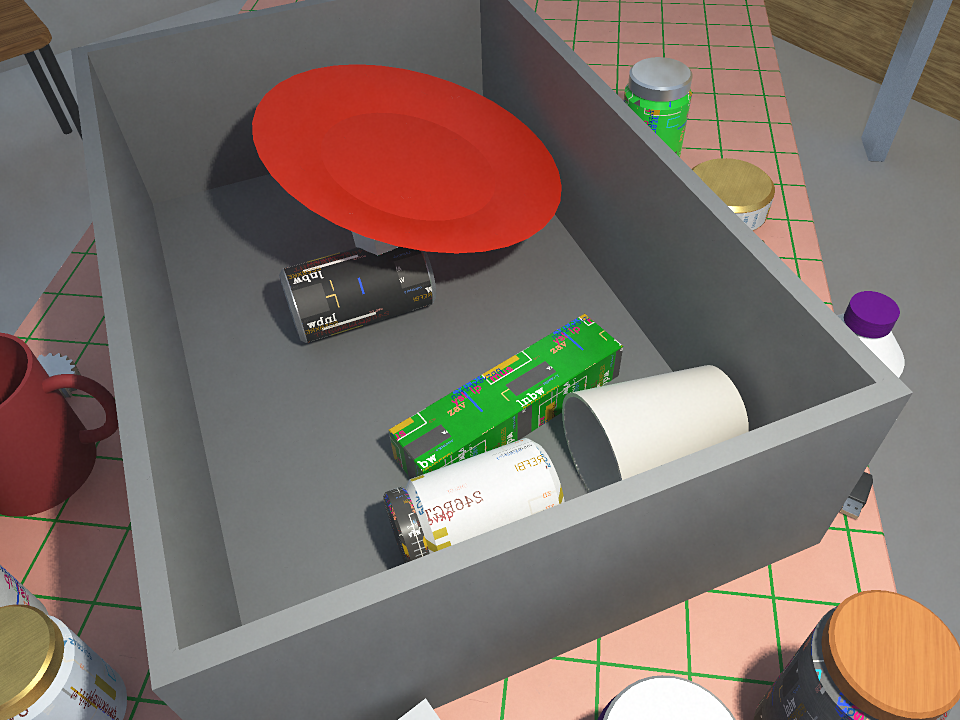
Q1. Report the point-to-point distance between the spot at 232,703 and the can at 356,289.
A1. approx. 35.5 centimeters

Q2. The spot at 457,272 and the jar at 472,498: distance?
A2. approx. 28.8 centimeters

Q3. What's the camera depth reading for the spot at 267,508?
A3. approx. 57.8 centimeters

Q4. How far away does the cup at 649,422 sit from the point where this was shot?
A4. approx. 51.4 centimeters

